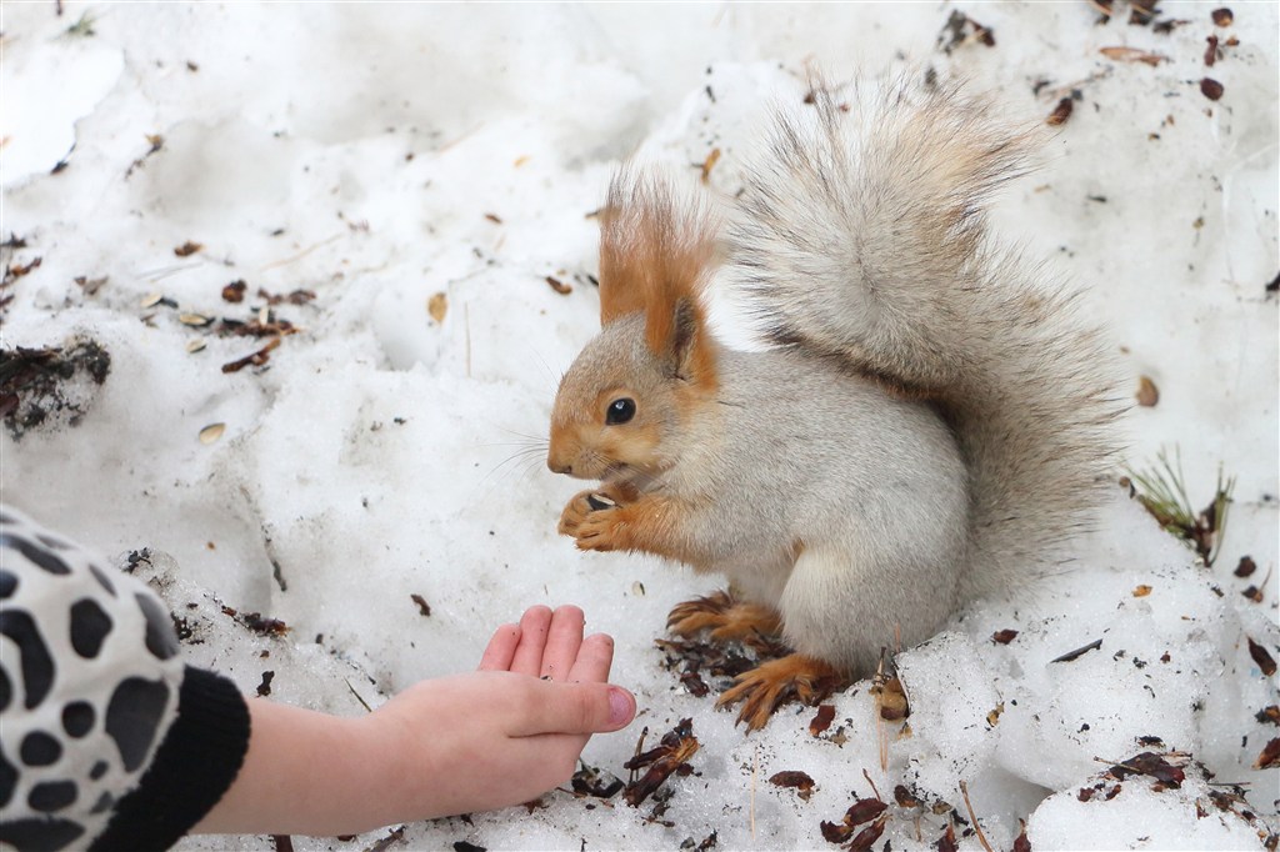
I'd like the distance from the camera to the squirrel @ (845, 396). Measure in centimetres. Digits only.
49.3
